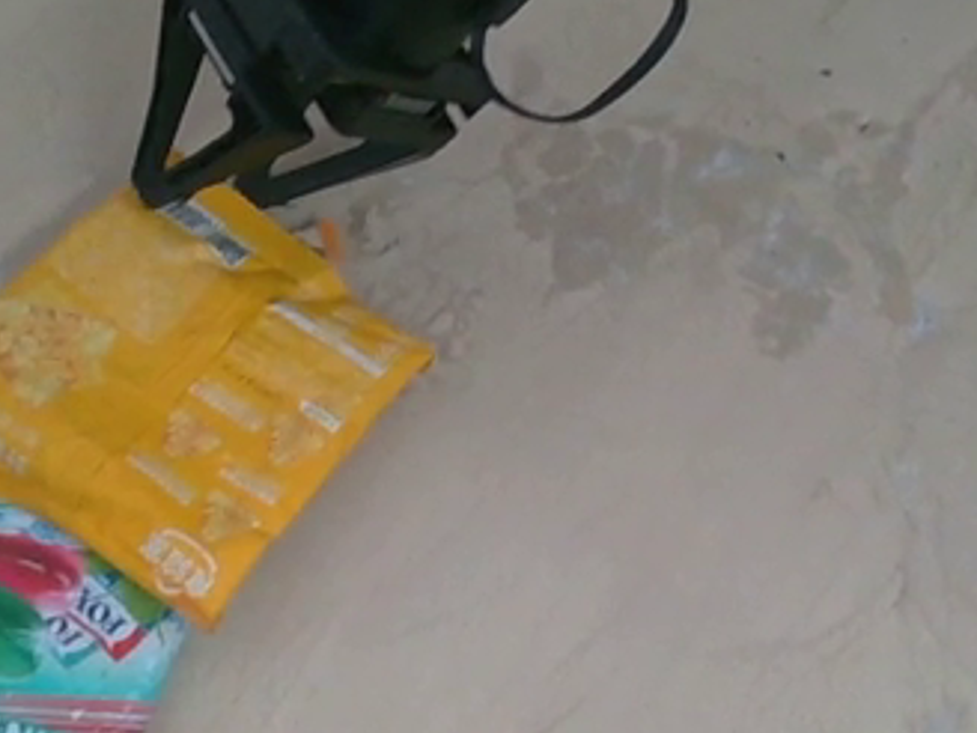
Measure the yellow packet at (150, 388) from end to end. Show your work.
Actual span ≈ 12.7 cm
Endpoints: (16, 278), (300, 510)
Apparent span = √((300 − 16)² + (510 − 278)²) = 367 px
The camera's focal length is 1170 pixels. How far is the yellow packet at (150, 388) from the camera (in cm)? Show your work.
Distance = focal length × actual span ÷ apparent span = 1170 × 12.7 ÷ 367 = 40.5 cm
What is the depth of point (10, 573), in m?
0.377
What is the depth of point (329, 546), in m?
0.415
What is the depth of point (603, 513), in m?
0.423
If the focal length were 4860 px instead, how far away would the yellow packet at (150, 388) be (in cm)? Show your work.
Distance = focal length × actual span ÷ apparent span = 4860 × 12.7 ÷ 367 = 168.2 cm
